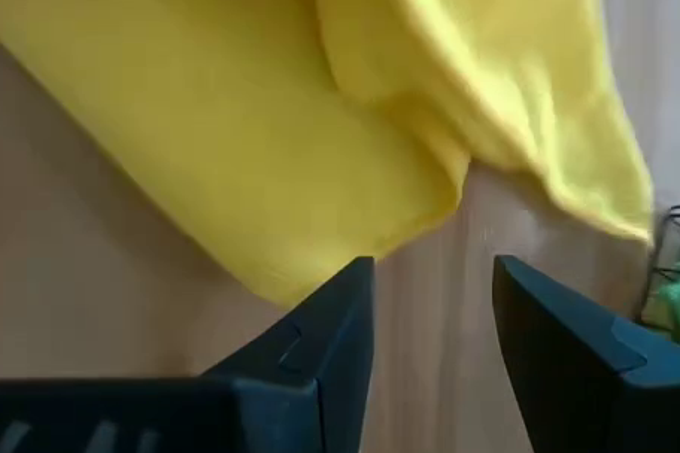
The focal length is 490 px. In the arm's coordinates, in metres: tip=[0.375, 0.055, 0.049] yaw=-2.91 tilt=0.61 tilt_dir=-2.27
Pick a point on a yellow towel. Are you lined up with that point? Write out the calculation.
Yellow towel: at (293, 64)
Where the gripper would land if it went straight down: (342, 250)
Offset right in the image ~ -0.016 m
Offset up in the image ~ 0.057 m
Image right, in the arm's axes = (cos(yaw), sin(yaw)) = (cos(-2.91), sin(-2.91)) = (-0.973, -0.230)
Image up, in the arm's axes = (-sin(yaw), cos(yaw)) = (0.230, -0.973)
Move = offset right * image right + offset up * image up = -0.016 * (-0.973, -0.230) + 0.057 * (0.230, -0.973) = (0.029, -0.052) m
Target = tip + move = (0.375, 0.055) + (0.029, -0.052) = (0.404, 0.003) m
Distance to move = sqrt(0.029**2 + (-0.052)**2) = 0.060 m
Lined up (within 0.02 m)? 0.060 >= 0.02, so no
